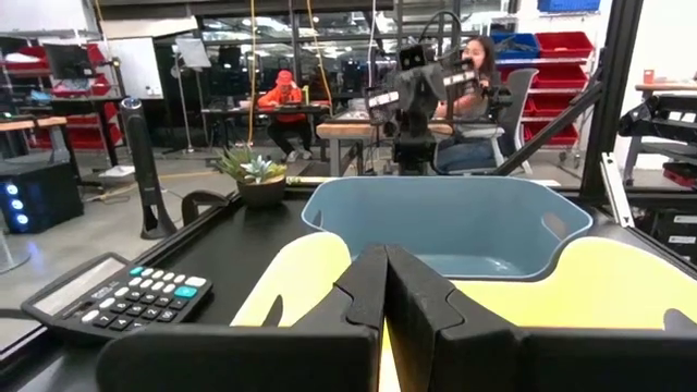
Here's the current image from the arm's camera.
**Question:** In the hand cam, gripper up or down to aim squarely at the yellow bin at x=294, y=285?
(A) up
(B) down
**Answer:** (B) down

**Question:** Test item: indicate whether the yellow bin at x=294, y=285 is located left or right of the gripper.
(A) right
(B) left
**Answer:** (B) left

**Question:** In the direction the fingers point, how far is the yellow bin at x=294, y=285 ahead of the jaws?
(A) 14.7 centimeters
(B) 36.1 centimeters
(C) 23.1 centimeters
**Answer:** (A) 14.7 centimeters

